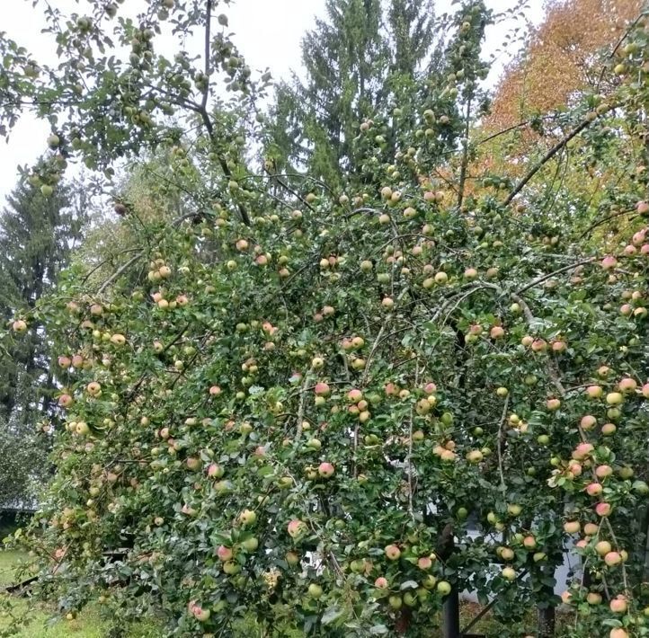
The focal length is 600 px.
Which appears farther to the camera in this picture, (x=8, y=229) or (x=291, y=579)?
(x=8, y=229)

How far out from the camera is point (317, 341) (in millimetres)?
2234

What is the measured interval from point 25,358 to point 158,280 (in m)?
16.2

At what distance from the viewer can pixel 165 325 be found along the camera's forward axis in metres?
2.55

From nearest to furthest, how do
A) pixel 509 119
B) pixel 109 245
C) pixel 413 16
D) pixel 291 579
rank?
pixel 291 579
pixel 509 119
pixel 109 245
pixel 413 16

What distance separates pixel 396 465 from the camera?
6.93 feet

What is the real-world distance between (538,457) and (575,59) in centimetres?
759

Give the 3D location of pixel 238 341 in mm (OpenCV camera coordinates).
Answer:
(-333, 89, 2312)

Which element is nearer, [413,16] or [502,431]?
[502,431]

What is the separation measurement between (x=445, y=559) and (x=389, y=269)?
1163 mm

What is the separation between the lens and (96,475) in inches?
105

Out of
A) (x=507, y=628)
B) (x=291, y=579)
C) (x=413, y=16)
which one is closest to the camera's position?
(x=291, y=579)

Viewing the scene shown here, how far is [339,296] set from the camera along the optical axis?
7.57 feet

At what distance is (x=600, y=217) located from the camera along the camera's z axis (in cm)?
321

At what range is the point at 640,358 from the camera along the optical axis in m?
2.08

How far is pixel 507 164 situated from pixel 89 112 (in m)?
3.93

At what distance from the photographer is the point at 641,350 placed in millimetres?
1901

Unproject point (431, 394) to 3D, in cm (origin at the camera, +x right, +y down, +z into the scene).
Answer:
(31, 22, 176)

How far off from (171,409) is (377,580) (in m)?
1.33

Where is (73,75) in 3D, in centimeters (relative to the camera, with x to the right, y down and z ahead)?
(-96, -93, 227)

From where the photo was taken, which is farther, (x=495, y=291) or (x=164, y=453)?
(x=164, y=453)

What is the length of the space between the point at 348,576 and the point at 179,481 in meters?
1.28

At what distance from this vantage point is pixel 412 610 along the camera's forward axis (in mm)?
2227
